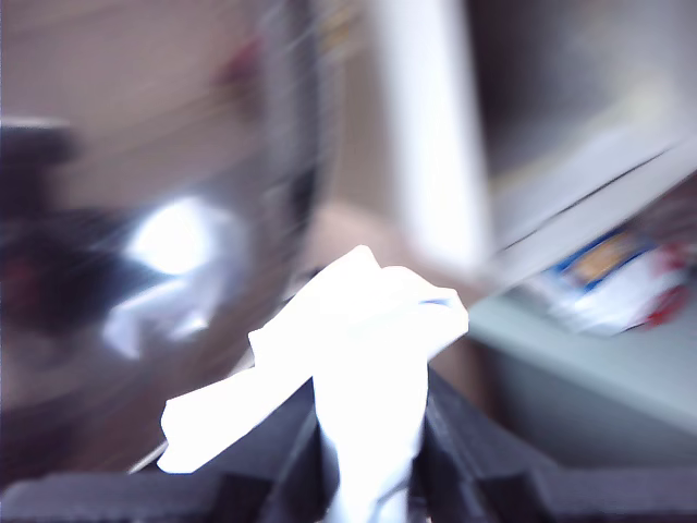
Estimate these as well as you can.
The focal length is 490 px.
Looking at the spot at <484, 283> and the crumpled paper ball at <365, 344>, the camera sits closer to the crumpled paper ball at <365, 344>.
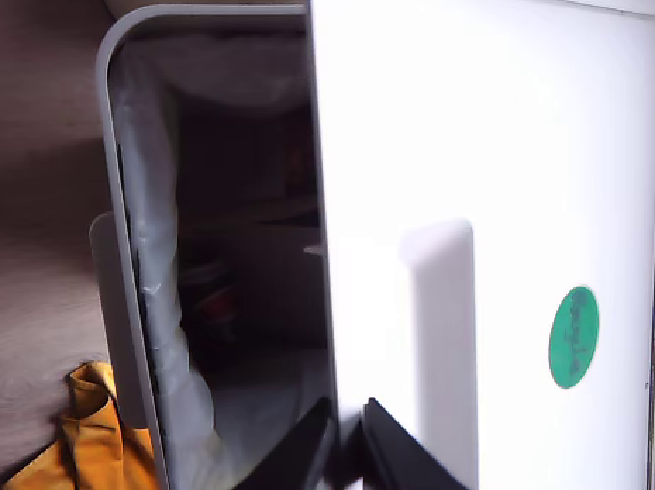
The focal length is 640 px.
Looking at the bin at <138, 227> and the spot at <623, 161>, the camera sits closer to the spot at <623, 161>.
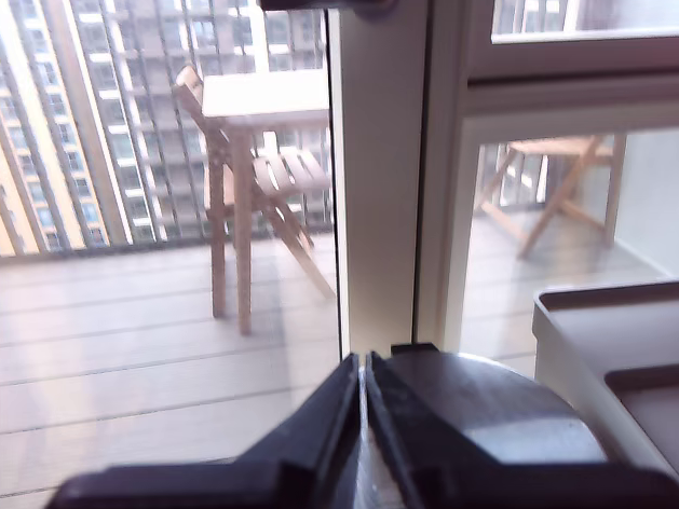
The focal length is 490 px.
Looking at the spot at <412, 117> and the spot at <486, 280>, the camera sits closer to the spot at <412, 117>.
